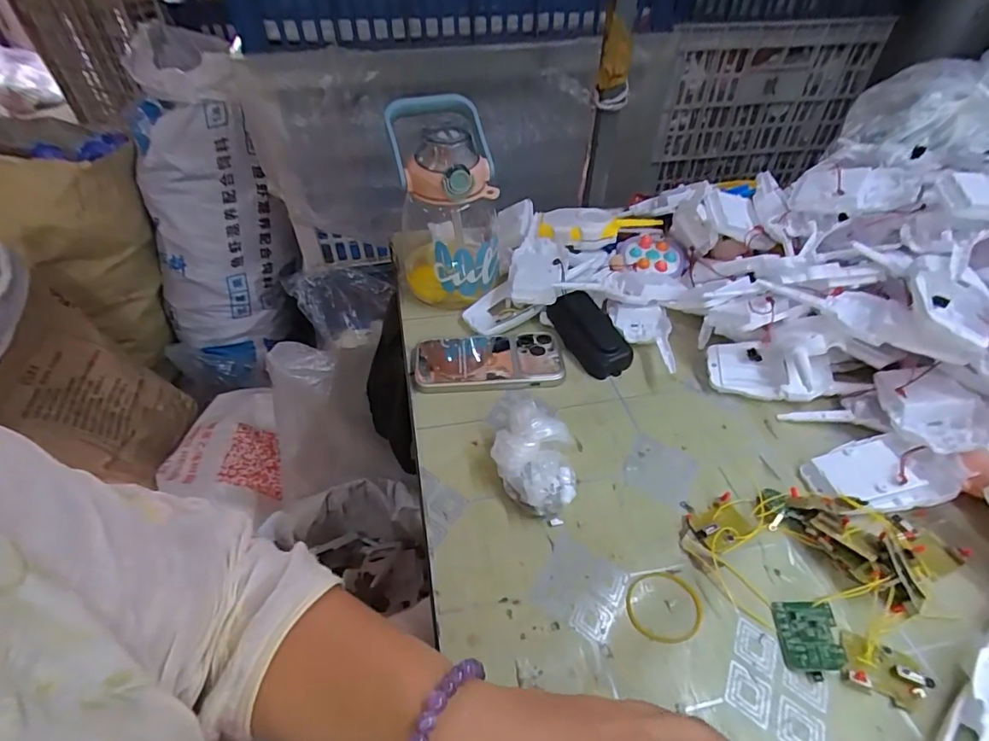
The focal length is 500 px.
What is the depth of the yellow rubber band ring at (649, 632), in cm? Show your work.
Endpoints: (625, 607), (703, 607)
Real size ~ 5.3 cm
Apparent size = 703 - 625 = 78 px
Distance = focal length * real size / apparent size = 500 * 5.3 / 78 = 34.0 cm
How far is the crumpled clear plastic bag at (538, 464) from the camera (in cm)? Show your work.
Endpoints: (532, 398), (532, 513)
Real size ~ 9.2 cm
Apparent size = 513 - 398 = 115 px
Distance = focal length * real size / apparent size = 500 * 9.2 / 115 = 40.0 cm
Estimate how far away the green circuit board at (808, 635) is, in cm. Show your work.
Endpoints: (812, 602), (813, 678)
Real size ~ 4.9 cm
Apparent size = sqrt((813 - 812)**2 + (678 - 602)**2) = 76 px
Distance = focal length * real size / apparent size = 500 * 4.9 / 76 = 32.2 cm
